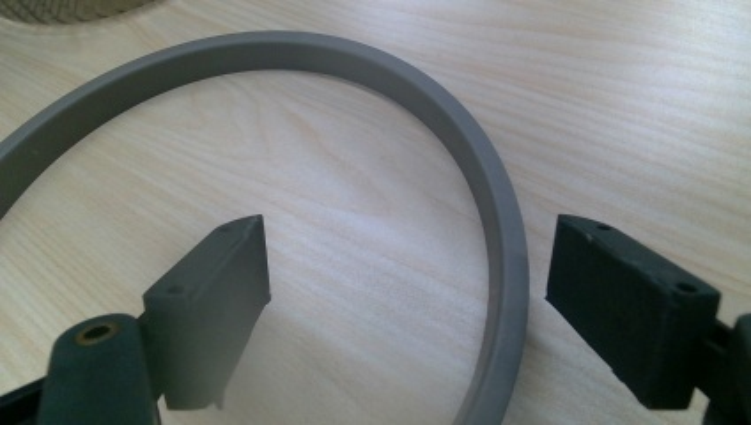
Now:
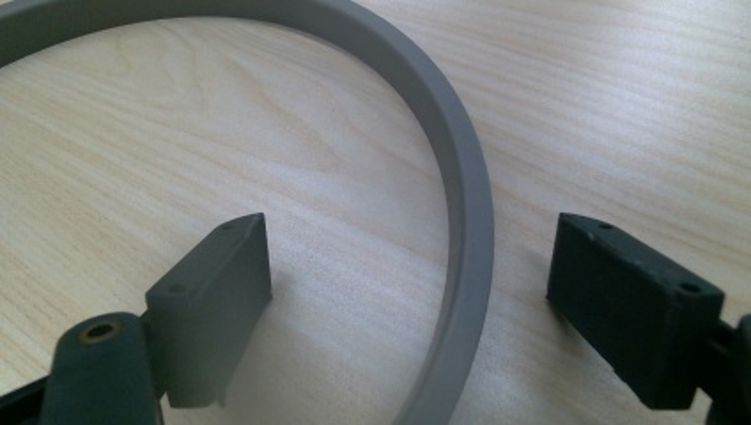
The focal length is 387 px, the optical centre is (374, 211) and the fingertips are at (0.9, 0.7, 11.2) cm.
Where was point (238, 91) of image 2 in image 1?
[297, 140]
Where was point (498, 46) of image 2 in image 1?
[530, 89]
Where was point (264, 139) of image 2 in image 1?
[323, 185]
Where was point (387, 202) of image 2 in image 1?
[432, 244]
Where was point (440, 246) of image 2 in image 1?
[481, 285]
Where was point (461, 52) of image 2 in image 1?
[495, 96]
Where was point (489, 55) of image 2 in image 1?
[522, 99]
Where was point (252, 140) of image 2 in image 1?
[313, 187]
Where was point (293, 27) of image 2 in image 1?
[341, 77]
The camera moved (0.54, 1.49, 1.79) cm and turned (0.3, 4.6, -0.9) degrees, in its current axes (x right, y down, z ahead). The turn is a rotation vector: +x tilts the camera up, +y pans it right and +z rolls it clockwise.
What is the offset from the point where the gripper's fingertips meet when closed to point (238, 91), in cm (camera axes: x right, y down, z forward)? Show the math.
In image 1: (297, 140)
Lens distortion: small
Without the rotation = (297, 140) rotated by (-0.3, -4.6, 0.9) degrees = (265, 139)
Disparity in y = 139 - 91 = 48 px
Pixels from centre = 139 - 211 = -72 px
Depth = (focal length * move down - pixels from centre * move ahead) / disparity = (387 * 1.49 - (-72) * 1.79) / 48 = (576.63 - (-128.88)) / 48 = 705.51 / 48 = 14.7 cm
Right of the camera = (x - centre x) * depth / focal length = (238 - 374) * 14.7 / 387 = -5.2 cm
Down from the camera = (y - centre y) * depth / focal length = (91 - 211) * 14.7 / 387 = -4.6 cm
Offset = (right, down, depth) - fingertips = (-5.2, -4.6, 14.7) - (0.9, 0.7, 11.2) = (-6.1, -5.3, 3.5) cm
Between the fingers? no
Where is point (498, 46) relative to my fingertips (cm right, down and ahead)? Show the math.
In image 1: (530, 89)
Lens distortion: small
Without the rotation = (530, 89) rotated by (-0.3, -4.6, 0.9) degrees = (497, 97)
Disparity in y = 97 - 46 = 51 px
Pixels from centre = 97 - 211 = -114 px
Depth = (focal length * move down - pixels from centre * move ahead) / disparity = (387 * 1.49 - (-114) * 1.79) / 51 = (576.63 - (-204.06)) / 51 = 780.69 / 51 = 15.3 cm
Right of the camera = (x - centre x) * depth / focal length = (498 - 374) * 15.3 / 387 = 4.9 cm
Down from the camera = (y - centre y) * depth / focal length = (46 - 211) * 15.3 / 387 = -6.5 cm
Offset = (right, down, depth) - fingertips = (4.9, -6.5, 15.3) - (0.9, 0.7, 11.2) = (4.0, -7.2, 4.1) cm
Between the fingers? no
